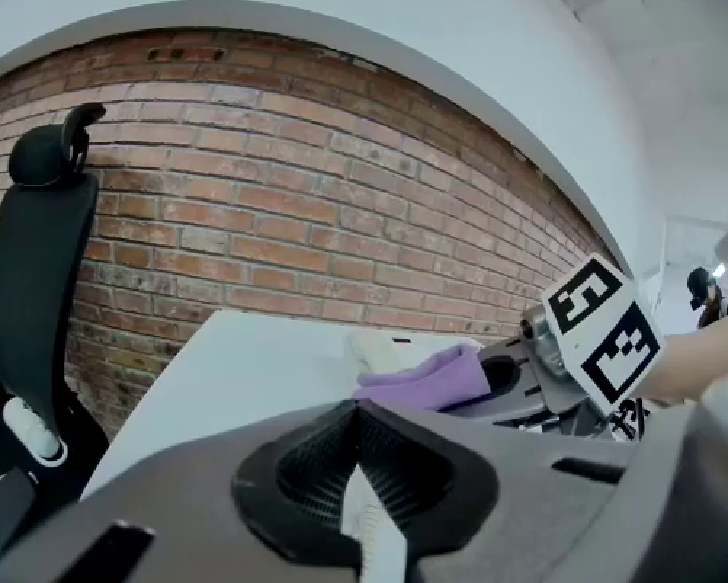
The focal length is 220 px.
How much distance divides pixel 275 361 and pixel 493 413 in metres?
0.326

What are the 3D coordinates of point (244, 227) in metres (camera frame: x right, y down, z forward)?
(-0.271, -0.148, 0.452)

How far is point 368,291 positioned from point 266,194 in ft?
1.154

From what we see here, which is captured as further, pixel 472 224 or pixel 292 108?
pixel 472 224

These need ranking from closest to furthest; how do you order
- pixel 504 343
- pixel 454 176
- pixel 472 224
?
pixel 504 343 < pixel 454 176 < pixel 472 224

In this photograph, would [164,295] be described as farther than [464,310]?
No

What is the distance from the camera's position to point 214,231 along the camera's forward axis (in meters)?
0.431

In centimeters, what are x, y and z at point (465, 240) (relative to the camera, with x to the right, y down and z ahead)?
(32.2, -16.1, 65.6)

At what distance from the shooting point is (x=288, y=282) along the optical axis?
1.692ft

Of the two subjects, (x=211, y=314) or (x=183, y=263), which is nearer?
(x=183, y=263)

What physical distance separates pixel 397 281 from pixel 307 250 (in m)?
0.260

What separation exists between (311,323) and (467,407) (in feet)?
1.448

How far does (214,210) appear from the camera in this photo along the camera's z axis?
16.52 inches

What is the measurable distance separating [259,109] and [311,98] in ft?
0.418

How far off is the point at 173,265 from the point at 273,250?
0.250m

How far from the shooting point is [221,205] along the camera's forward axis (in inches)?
16.66

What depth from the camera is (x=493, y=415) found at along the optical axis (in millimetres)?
142

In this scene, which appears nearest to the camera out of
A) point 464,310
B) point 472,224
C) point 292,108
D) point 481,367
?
point 481,367

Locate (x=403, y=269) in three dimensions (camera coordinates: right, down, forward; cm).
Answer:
(11.0, -6.1, 60.8)

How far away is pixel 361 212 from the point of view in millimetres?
531

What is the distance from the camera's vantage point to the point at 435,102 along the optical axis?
1.673 ft

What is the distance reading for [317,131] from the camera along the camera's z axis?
44.7 centimetres

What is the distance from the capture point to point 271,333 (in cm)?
43.9
